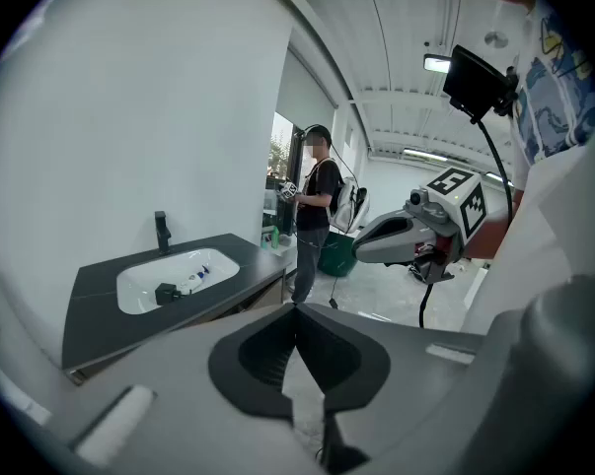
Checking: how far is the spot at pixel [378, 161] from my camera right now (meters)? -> roughly 3.55m
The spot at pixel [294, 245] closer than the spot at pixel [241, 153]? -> no
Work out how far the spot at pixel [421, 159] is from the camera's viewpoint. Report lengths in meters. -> roughly 2.93m
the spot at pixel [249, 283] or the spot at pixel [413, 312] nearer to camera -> the spot at pixel [249, 283]
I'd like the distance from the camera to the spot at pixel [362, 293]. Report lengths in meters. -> roughly 1.65m
